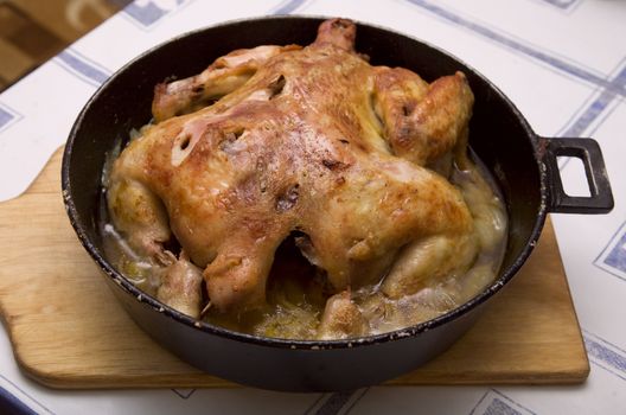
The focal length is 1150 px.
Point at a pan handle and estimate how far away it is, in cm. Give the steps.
Position in the image: (591, 171)
Edge pixels: (557, 139), (595, 212)
Span in the image = √((595 − 557)² + (212 − 139)²) = 82 px
Real span ≈ 4.8 cm
Distance = focal length × real span / span in the image = 1150 × 4.8 / 82 = 67.3 cm
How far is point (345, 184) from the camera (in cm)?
62.3
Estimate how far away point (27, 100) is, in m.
0.822
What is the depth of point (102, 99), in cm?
68.9
